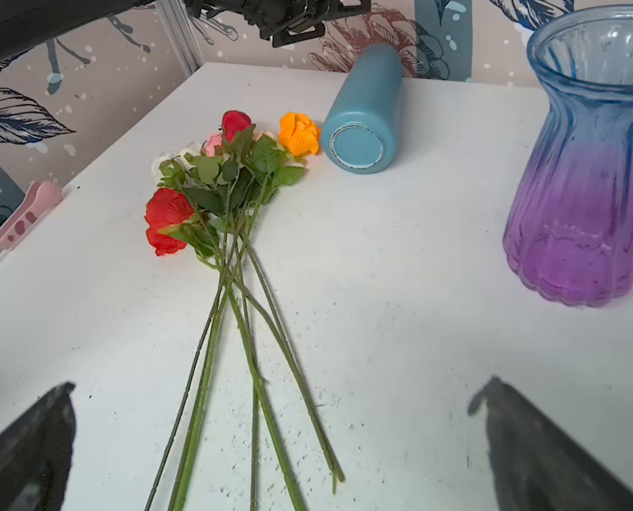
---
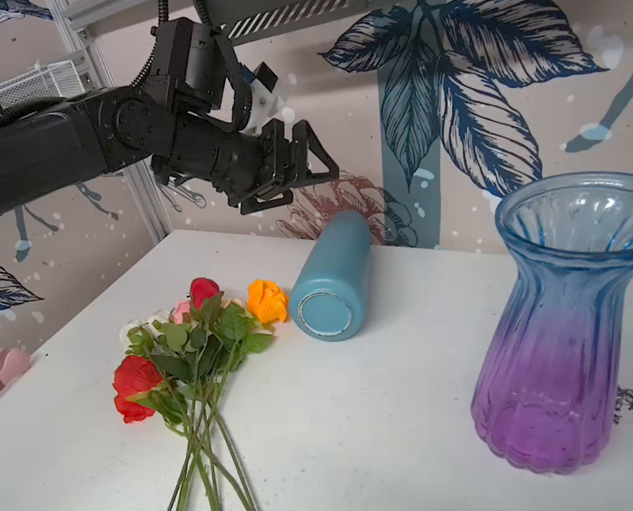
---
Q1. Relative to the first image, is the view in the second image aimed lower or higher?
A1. Higher.

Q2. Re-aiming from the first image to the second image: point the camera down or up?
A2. Up.

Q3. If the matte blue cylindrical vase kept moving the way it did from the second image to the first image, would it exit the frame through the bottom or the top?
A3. The top.

